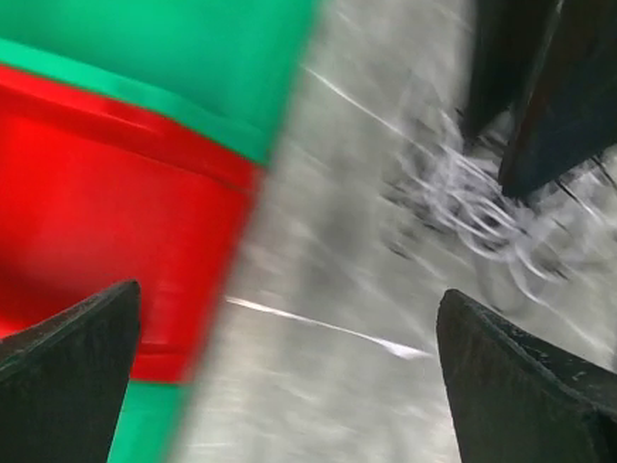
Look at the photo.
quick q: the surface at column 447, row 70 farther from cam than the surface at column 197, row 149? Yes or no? Yes.
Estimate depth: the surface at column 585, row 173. 31.1 centimeters.
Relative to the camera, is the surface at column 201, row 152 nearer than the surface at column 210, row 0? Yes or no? Yes.
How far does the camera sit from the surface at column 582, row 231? 30.8 centimeters.
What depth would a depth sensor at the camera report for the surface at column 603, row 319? 30.2 centimeters.
